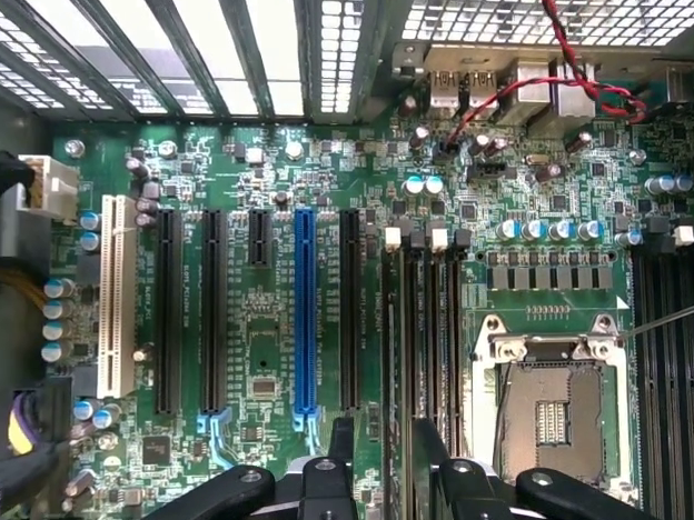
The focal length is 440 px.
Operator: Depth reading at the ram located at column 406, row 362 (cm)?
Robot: 20.1 centimeters.
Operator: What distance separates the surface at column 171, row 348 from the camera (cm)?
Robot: 19.4 centimeters.
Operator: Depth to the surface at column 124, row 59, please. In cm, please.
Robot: 15.3 centimeters.
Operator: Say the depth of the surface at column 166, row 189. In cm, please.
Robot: 20.2 centimeters.
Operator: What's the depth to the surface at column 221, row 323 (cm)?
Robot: 19.8 centimeters.
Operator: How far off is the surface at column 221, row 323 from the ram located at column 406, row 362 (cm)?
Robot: 8.6 centimeters.
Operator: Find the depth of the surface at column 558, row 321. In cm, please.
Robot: 20.9 centimeters.
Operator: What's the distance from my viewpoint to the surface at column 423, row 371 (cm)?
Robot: 20.1 centimeters.
